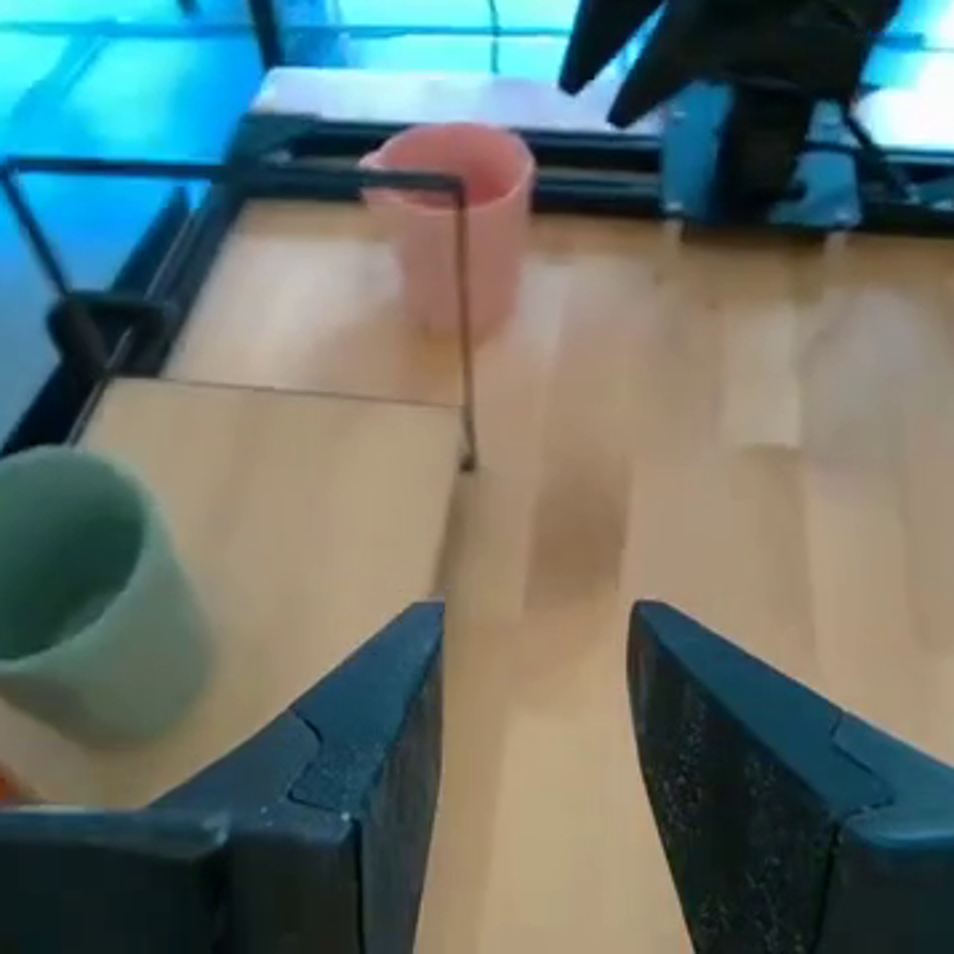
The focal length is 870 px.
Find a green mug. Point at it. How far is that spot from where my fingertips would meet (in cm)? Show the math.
Where the fingertips would meet: pixel (532, 633), depth ≈ 11.0 cm
Green mug: pixel (46, 606), depth ≈ 34.8 cm
Forward = object depth − fingertip depth = 34.8 − 11.0 = 23.8 cm
Right of the fingertips ≈ -17.5 cm
Down from the fingertips ≈ 3.1 cm
Distance = √(forward² + right² + down²) = √(23.8² + (-17.5)² + 3.1²) = 29.7 cm
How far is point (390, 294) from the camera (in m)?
0.56
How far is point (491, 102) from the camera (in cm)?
67.9
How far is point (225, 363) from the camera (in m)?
0.53
